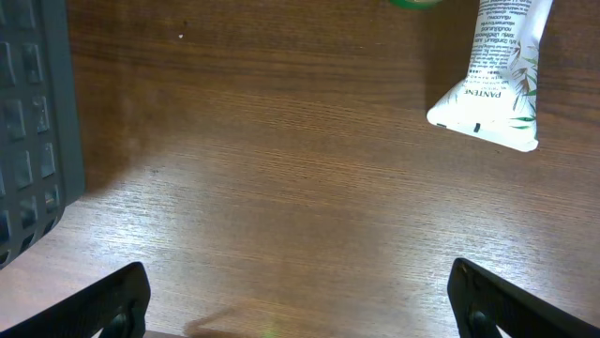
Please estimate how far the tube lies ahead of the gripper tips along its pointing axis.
132 millimetres

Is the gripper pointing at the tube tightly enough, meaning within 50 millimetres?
No

